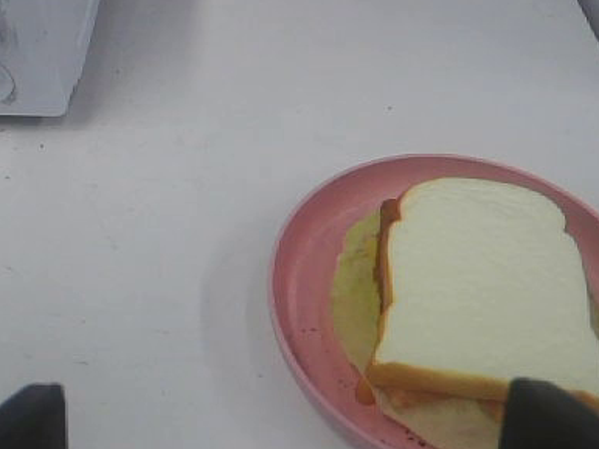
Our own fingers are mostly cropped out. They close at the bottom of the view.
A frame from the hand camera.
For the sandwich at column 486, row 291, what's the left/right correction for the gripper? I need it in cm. Roughly 10.5 cm to the right.
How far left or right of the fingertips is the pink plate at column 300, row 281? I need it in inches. My estimate is 0.6 in to the right.
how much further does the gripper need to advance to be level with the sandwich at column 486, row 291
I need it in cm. Roughly 24.4 cm ahead of the tips.
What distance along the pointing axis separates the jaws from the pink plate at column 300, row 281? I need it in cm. 29.4 cm from the fingertips.
